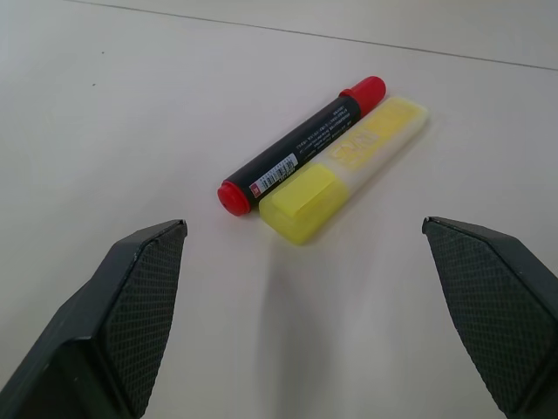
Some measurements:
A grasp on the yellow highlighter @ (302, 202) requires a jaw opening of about 25 mm.
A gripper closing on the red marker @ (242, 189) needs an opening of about 17 mm.
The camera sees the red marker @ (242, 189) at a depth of 155 mm.
